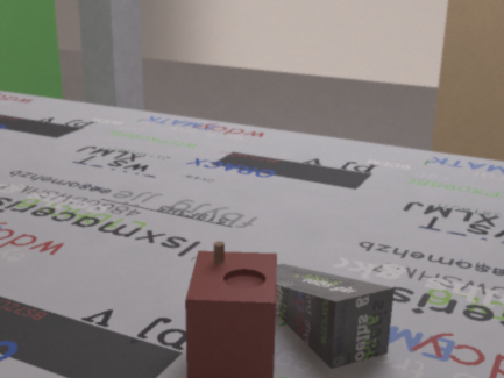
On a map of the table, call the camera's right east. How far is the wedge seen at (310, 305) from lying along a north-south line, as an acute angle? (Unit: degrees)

~26°

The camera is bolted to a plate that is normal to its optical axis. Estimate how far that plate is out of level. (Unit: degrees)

~70°

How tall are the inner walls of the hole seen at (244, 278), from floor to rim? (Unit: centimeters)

~0.4 cm

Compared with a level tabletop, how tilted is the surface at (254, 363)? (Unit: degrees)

~90°

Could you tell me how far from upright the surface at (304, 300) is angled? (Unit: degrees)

~0°

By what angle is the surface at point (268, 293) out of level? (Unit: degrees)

~0°

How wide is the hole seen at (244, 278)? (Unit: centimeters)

~2.5 cm

